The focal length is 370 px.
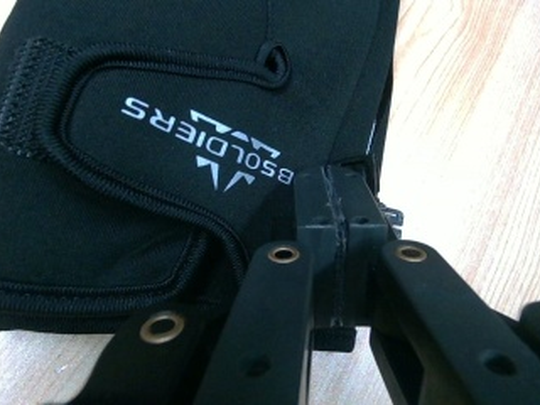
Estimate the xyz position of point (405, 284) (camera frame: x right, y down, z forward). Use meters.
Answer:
(0.025, 0.015, 0.065)

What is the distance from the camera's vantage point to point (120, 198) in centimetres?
8.8

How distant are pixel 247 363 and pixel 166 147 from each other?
0.200 feet

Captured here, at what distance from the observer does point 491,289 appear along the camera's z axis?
12.7 cm

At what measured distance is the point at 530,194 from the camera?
0.462ft

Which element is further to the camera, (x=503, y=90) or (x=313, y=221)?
(x=503, y=90)

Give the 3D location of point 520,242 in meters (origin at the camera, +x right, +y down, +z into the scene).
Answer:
(0.097, 0.015, 0.134)

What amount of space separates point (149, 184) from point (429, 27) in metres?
0.134

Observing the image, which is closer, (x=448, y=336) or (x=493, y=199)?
(x=448, y=336)

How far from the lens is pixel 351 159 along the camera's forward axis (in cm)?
11.1

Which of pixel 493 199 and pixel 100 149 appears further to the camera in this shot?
pixel 493 199

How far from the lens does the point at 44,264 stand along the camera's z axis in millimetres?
87

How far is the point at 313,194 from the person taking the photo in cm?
9.4

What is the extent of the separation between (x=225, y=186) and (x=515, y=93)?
13.9 cm

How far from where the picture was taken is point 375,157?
120mm

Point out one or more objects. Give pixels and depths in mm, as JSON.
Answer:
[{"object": "black glove", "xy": [152, 144], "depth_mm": 94}]

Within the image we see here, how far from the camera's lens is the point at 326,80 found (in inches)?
4.48

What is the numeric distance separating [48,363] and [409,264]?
3.61 inches
